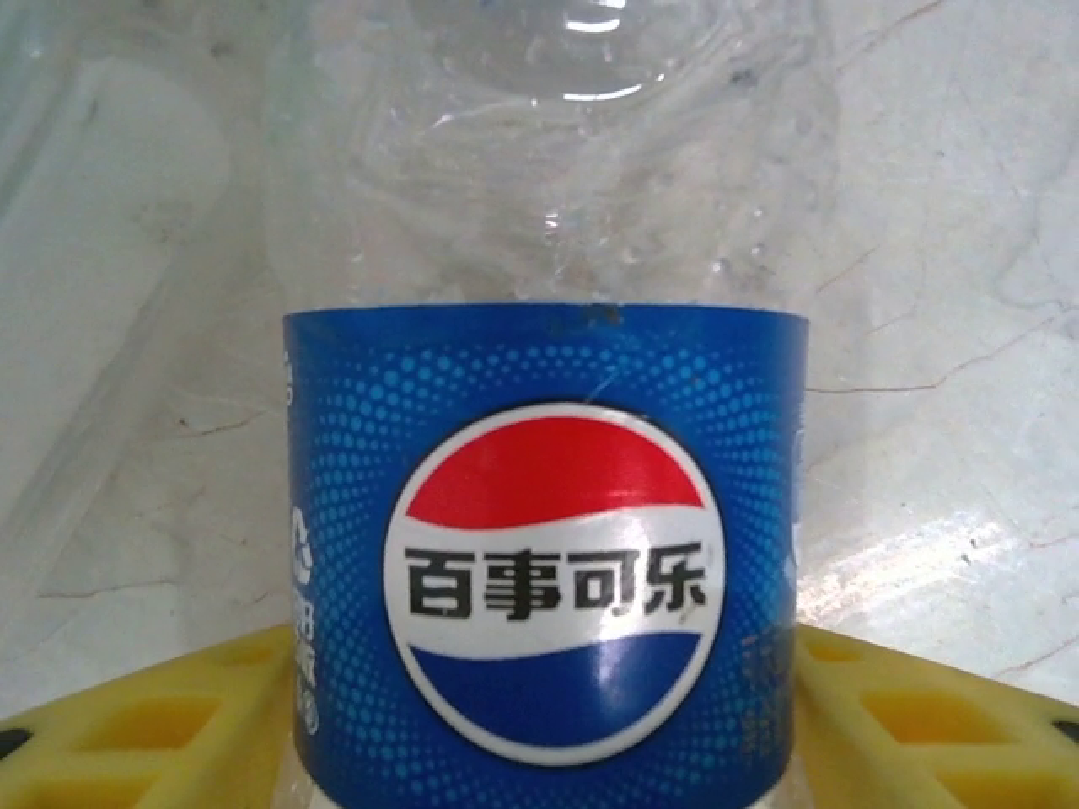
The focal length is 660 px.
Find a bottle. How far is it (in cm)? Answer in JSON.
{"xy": [542, 209], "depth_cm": 10.2}
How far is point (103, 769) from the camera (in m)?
0.057
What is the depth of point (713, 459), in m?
0.060
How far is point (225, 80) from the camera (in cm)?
10.1
